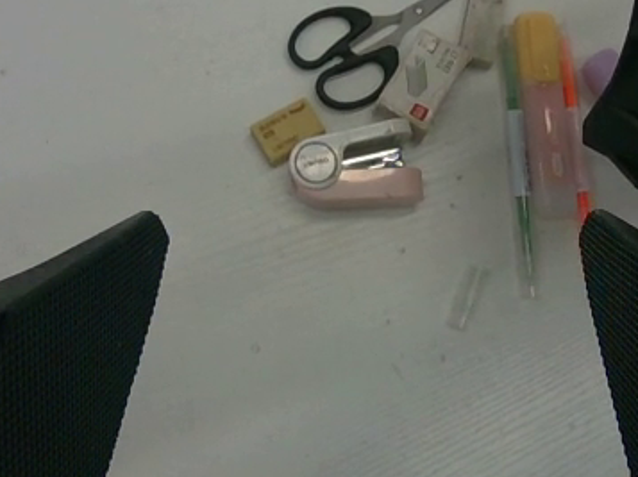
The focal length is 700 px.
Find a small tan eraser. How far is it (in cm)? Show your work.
Location: (290, 125)
Opposite edges: (261, 147), (317, 115)
Size in the image = sqrt((317 - 261)^2 + (147 - 115)^2) = 64 px
Actual size: about 3.2 cm
Distance from the camera = focal length * actual size / size in the image = 700 * 3.2 / 64 = 35.0 cm
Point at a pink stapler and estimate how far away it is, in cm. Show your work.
Location: (342, 170)
Opposite edges: (295, 186), (403, 162)
Size in the image = sqrt((403 - 295)^2 + (186 - 162)^2) = 111 px
Actual size: about 5.5 cm
Distance from the camera = focal length * actual size / size in the image = 700 * 5.5 / 111 = 34.7 cm
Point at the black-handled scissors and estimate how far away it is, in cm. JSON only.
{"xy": [361, 22], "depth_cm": 38.6}
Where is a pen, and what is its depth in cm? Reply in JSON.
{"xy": [517, 138], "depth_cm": 37.8}
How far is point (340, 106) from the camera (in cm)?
36.8
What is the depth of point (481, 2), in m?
0.39
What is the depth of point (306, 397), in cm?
32.8
